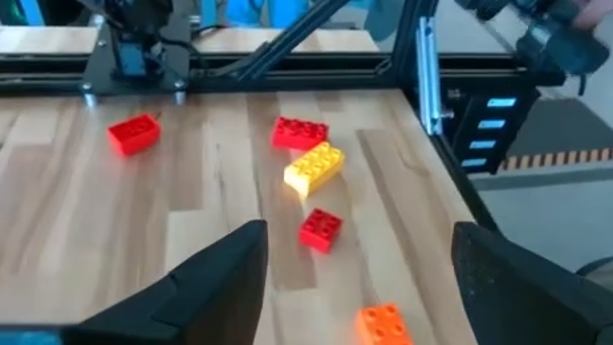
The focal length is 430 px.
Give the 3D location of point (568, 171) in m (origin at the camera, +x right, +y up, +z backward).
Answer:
(1.125, 0.003, -1.776)

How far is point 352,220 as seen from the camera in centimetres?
44.0

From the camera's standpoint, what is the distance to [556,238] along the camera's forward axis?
1.51 m

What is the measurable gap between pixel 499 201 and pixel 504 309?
1702 mm

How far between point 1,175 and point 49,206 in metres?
0.07

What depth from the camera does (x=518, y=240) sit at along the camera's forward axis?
148.8 cm

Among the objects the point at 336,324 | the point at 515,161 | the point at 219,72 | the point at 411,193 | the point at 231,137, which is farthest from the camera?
the point at 515,161

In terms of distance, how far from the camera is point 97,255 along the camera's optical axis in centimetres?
39.1

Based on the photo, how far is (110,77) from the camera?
1.804 ft

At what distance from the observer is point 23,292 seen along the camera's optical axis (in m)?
0.36

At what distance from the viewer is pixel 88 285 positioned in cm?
36.9

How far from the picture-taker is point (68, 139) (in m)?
0.50

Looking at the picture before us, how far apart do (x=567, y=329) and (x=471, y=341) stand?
0.33 m

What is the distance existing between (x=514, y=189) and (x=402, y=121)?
1.31m

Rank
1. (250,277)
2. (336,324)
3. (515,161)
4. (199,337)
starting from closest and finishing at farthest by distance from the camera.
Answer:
(199,337) < (250,277) < (336,324) < (515,161)

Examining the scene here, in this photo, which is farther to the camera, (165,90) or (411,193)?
(165,90)

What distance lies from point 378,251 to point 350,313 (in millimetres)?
73

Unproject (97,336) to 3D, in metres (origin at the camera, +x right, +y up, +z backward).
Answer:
(-0.018, -0.015, -0.039)

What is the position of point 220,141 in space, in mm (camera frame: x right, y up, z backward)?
(-100, 37, -514)

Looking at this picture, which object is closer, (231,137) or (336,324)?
(336,324)

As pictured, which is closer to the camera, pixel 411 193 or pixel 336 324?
pixel 336 324

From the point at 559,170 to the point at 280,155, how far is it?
1.69 m

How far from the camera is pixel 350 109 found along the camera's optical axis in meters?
0.58
